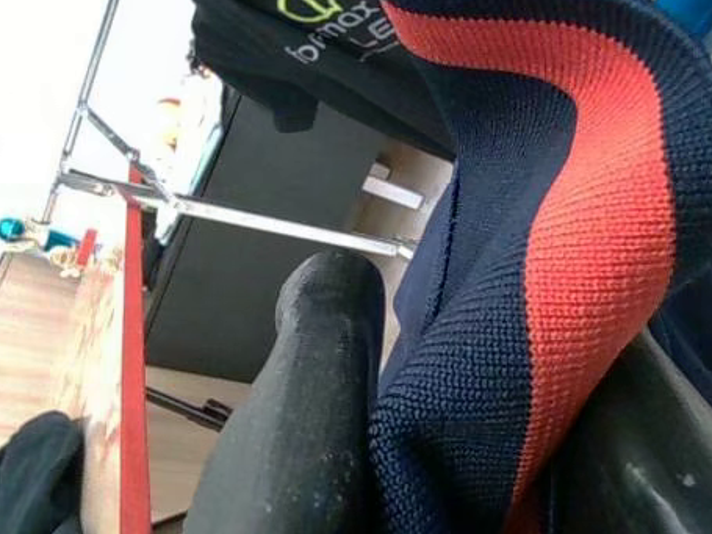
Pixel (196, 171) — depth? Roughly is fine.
About 52 in.
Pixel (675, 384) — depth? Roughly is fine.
About 2 in.
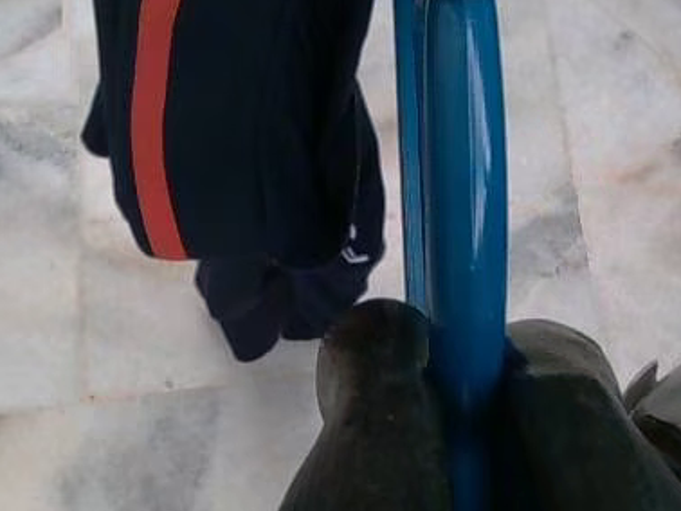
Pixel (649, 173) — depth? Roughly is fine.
About 38 in.
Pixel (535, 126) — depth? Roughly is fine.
About 38 in.
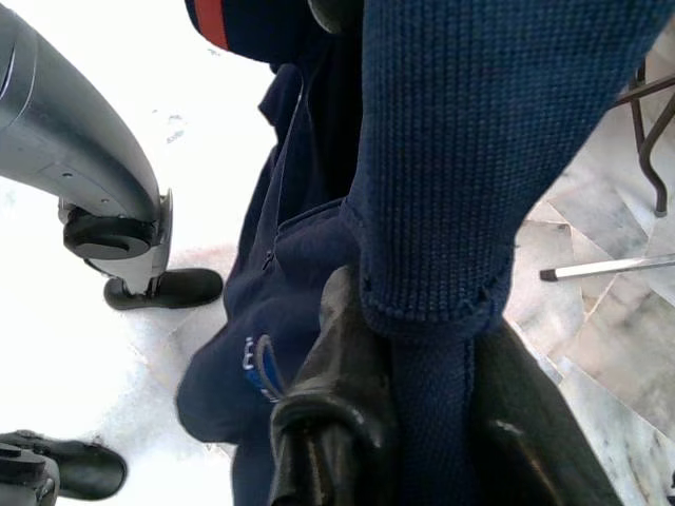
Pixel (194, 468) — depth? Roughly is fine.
About 26 in.
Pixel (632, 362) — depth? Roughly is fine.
About 37 in.
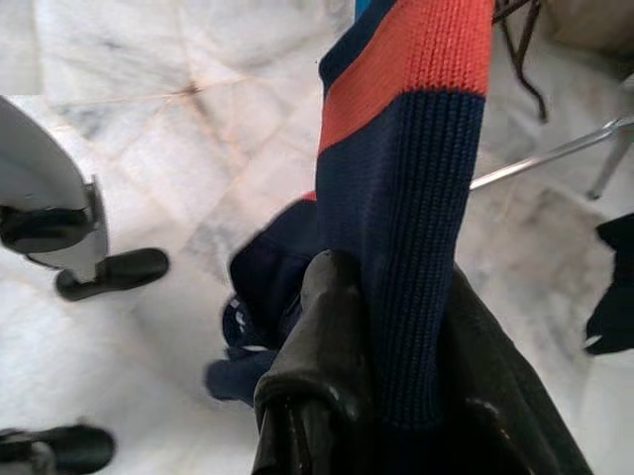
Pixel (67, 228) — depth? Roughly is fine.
About 16 in.
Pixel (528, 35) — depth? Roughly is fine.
About 36 in.
